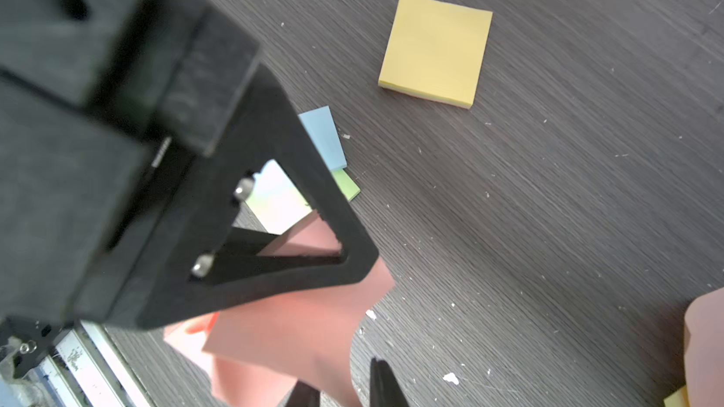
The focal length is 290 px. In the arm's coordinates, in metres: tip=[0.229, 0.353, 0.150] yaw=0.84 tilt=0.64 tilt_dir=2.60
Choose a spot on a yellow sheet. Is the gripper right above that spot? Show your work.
Yellow sheet: pixel (433, 56)
Going straight down, the gripper lands at: (375, 306)
Offset right in the picture: about 0.047 m
Offset up in the picture: about 0.182 m
Picture right, in the arm's axes = (cos(yaw), sin(yaw)) = (cos(0.84), sin(0.84)) = (0.667, 0.745)
Picture up, in the arm's axes = (-sin(yaw), cos(yaw)) = (-0.745, 0.667)
Move = offset right * picture right + offset up * picture up = 0.047 * (0.667, 0.745) + 0.182 * (-0.745, 0.667) = (-0.104, 0.156) m
Goal = tip + move = (0.229, 0.353) + (-0.104, 0.156) = (0.125, 0.509) m
Length of the move = sqrt((-0.104)^2 + 0.156^2) = 0.187 m
Lined up (within 0.02 m)? 0.187 >= 0.02, so no
